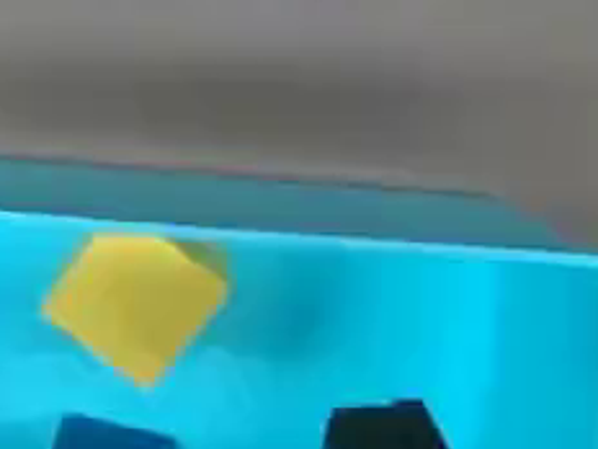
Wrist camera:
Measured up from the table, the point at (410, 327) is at 0 cm.
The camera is 38 cm above the table.
